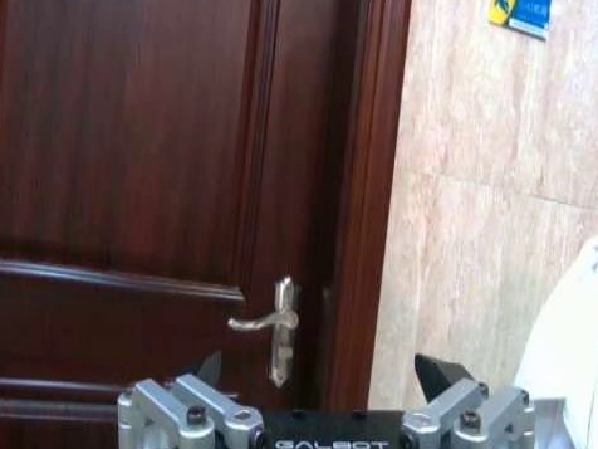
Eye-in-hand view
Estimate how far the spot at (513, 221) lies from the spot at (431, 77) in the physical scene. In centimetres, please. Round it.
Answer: 24 cm
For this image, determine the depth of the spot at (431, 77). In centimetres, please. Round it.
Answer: 66 cm
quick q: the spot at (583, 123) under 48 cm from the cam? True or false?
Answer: false
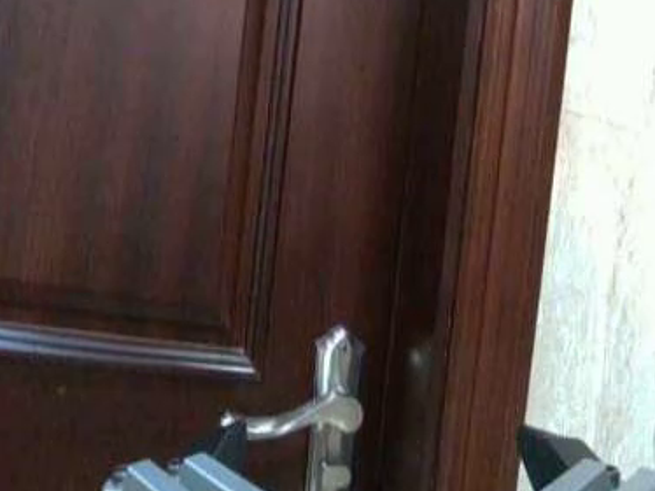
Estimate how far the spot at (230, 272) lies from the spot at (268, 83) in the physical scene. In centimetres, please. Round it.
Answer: 13 cm
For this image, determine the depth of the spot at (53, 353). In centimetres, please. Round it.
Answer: 46 cm
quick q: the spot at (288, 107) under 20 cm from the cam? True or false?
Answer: false
